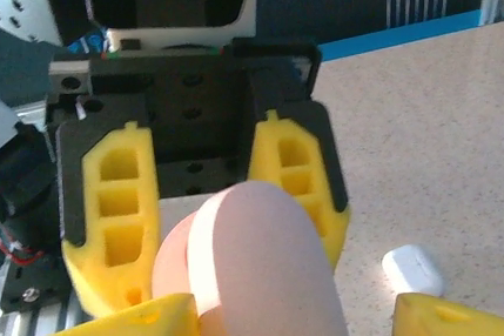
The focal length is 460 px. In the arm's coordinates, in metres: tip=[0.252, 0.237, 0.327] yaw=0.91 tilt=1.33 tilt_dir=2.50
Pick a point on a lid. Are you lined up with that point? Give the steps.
Lid: at (277, 306)
Going straight down, the gripper lands at: (296, 316)
Gap right in the image ≈ -0.004 m
Gap up in the image ≈ 0.001 m
Image right, in the arm's axes = (cos(yaw), sin(yaw)) = (cos(0.91), sin(0.91)) = (0.614, 0.790)
Image up, in the arm's axes = (-sin(yaw), cos(yaw)) = (-0.790, 0.614)
Move = gap right × image right + gap up × image up = -0.004 × (0.614, 0.790) + 0.001 × (-0.790, 0.614) = (-0.003, -0.003) m
Goal = tip + move = (0.252, 0.237) + (-0.003, -0.003) = (0.249, 0.234) m
Length of the move = √((-0.003)² + (-0.003)²) = 0.004 m
Lined up (within 0.02 m)? 0.004 < 0.02, so yes
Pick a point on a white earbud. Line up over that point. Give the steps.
White earbud: at (414, 270)
Going straight down, the gripper lands at: (296, 316)
Gap right in the image ≈ 0.091 m
Gap up in the image ≈ 0.207 m
Image right, in the arm's axes = (cos(yaw), sin(yaw)) = (cos(0.91), sin(0.91)) = (0.614, 0.790)
Image up, in the arm's axes = (-sin(yaw), cos(yaw)) = (-0.790, 0.614)
Move = gap right × image right + gap up × image up = 0.091 × (0.614, 0.790) + 0.207 × (-0.790, 0.614) = (-0.108, 0.199) m
Goal = tip + move = (0.252, 0.237) + (-0.108, 0.199) = (0.144, 0.436) m
Length of the move = √((-0.108)² + 0.199²) = 0.226 m
Lined up before moving (within 0.02 m)? 0.226 ≥ 0.02, so no
